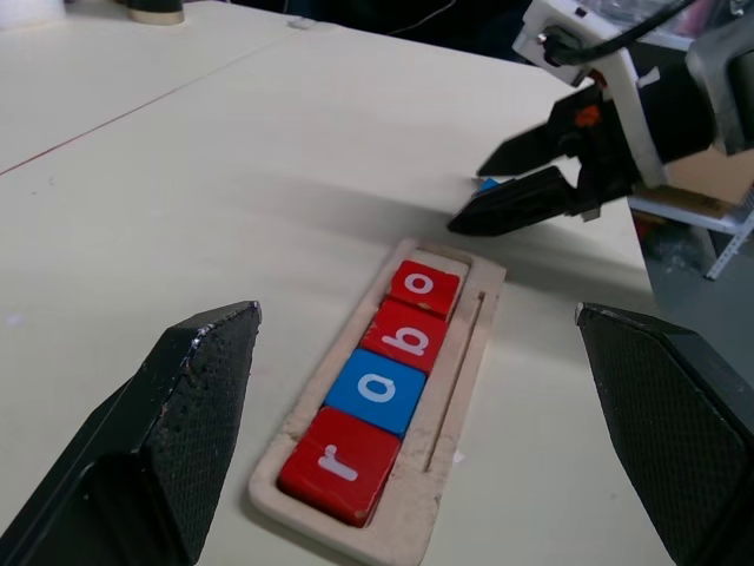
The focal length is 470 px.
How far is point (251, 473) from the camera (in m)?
0.15
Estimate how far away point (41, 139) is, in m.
0.30
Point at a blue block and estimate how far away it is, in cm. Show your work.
Position in the image: (378, 389)
Edge pixels: (341, 374), (414, 406)
Apparent size = sqrt((414 - 341)**2 + (406 - 374)**2) = 80 px
True size ~ 3.0 cm
Depth = focal length * true size / apparent size = 470 * 3.0 / 80 = 17.6 cm
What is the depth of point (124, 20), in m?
0.54
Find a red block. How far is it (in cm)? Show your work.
Position in the image: (336, 471)
Edge pixels: (318, 507), (361, 421)
Apparent size = sqrt((361 - 318)**2 + (507 - 421)**2) = 96 px
True size ~ 3.2 cm
Depth = focal length * true size / apparent size = 470 * 3.2 / 96 = 15.7 cm
